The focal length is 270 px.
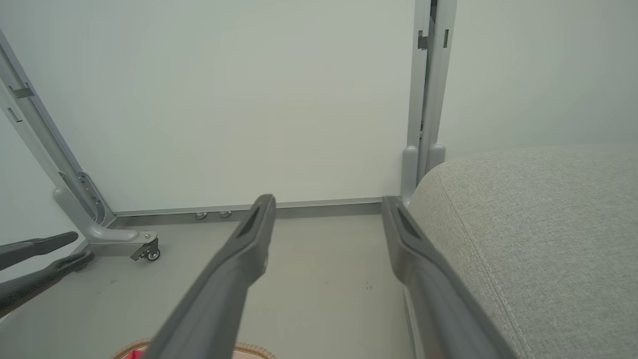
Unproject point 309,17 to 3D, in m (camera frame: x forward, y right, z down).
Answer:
(0.530, -0.018, -0.326)

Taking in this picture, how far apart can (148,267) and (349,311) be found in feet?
1.83

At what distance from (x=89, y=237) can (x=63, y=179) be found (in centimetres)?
17.4

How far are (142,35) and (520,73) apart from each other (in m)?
0.82

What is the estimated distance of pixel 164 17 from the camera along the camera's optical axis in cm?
54.1

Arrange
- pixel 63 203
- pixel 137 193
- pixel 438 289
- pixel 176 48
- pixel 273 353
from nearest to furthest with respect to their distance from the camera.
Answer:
pixel 438 289, pixel 273 353, pixel 176 48, pixel 63 203, pixel 137 193

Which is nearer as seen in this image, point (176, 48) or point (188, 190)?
point (176, 48)

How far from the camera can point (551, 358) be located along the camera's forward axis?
176mm

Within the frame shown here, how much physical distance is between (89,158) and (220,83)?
1.521ft

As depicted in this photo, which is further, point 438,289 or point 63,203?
point 63,203

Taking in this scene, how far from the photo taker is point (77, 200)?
2.263 ft

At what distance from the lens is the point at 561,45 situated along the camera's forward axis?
52.3 centimetres

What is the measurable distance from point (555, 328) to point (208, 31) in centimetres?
68.9

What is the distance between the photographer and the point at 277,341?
518 mm

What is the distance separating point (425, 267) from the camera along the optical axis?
7.5cm

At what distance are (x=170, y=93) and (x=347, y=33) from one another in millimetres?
429

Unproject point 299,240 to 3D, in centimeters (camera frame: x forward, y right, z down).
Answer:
(73.7, -5.2, 16.8)

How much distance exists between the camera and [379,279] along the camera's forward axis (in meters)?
0.61

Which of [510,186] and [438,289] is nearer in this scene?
[438,289]

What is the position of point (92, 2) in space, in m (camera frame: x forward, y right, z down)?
(0.528, -0.471, -0.368)

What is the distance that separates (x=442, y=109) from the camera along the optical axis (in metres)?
0.61

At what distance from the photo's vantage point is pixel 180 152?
0.71 meters

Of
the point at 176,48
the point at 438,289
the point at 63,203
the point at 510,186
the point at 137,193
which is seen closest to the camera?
the point at 438,289
